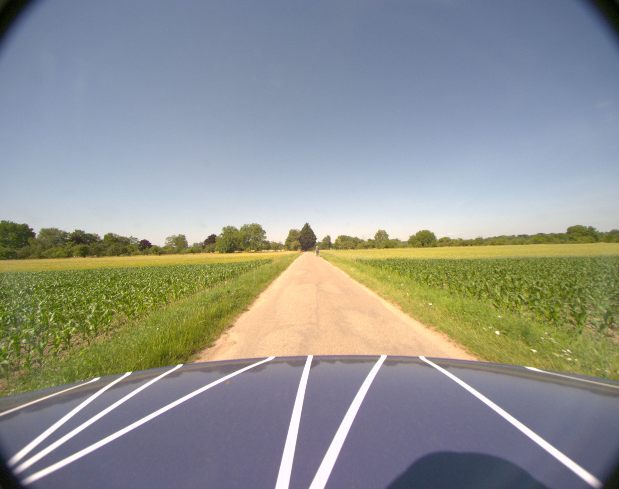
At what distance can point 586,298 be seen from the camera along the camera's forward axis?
6.97 metres

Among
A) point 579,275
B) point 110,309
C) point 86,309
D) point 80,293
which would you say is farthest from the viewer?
point 579,275

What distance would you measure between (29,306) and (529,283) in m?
18.9

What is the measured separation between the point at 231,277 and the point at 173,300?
16.9 ft

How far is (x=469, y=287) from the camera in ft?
26.4

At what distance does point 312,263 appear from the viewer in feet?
69.1

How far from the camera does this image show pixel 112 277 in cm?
1560

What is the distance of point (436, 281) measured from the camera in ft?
30.3

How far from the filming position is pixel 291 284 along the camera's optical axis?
9.58 meters

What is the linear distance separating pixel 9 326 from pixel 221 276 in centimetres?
610

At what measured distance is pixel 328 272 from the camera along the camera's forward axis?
13842 millimetres

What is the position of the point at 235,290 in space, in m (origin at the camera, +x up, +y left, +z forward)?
(-1.59, 2.71, 7.86)

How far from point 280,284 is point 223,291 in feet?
9.06

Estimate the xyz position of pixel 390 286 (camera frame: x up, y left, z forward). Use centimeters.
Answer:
(-144, -290, 796)

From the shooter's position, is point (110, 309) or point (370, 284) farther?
point (370, 284)

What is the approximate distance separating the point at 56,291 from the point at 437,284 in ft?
58.6

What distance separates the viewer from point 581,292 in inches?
282

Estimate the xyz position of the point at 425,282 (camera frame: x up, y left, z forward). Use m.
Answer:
(-1.42, -4.58, 8.65)

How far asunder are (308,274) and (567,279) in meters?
13.0

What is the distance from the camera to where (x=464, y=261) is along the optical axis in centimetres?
2222

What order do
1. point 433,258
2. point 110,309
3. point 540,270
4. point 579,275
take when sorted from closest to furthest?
point 110,309, point 579,275, point 540,270, point 433,258

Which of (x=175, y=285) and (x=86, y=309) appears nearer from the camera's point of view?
(x=86, y=309)

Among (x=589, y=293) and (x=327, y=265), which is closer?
(x=589, y=293)
